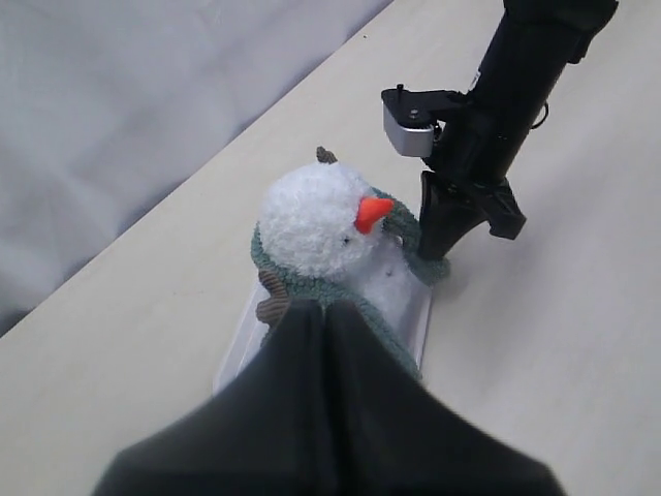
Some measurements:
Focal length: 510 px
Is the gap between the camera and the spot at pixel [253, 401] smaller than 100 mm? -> Yes.
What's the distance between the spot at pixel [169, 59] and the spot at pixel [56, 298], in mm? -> From the spot at pixel [169, 59] to the spot at pixel [56, 298] it is 340 mm.
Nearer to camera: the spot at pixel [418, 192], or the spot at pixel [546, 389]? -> Between the spot at pixel [546, 389] and the spot at pixel [418, 192], the nearer to the camera turns out to be the spot at pixel [546, 389].
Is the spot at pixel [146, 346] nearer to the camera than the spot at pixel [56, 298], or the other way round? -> Of the spot at pixel [56, 298] and the spot at pixel [146, 346], the shallower in depth is the spot at pixel [146, 346].
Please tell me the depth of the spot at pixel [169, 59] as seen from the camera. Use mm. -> In this image, the depth of the spot at pixel [169, 59] is roughly 665 mm.
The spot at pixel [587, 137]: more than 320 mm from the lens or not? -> Yes.
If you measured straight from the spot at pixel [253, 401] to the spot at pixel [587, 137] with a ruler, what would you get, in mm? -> A string stretched from the spot at pixel [253, 401] to the spot at pixel [587, 137] would measure 640 mm.
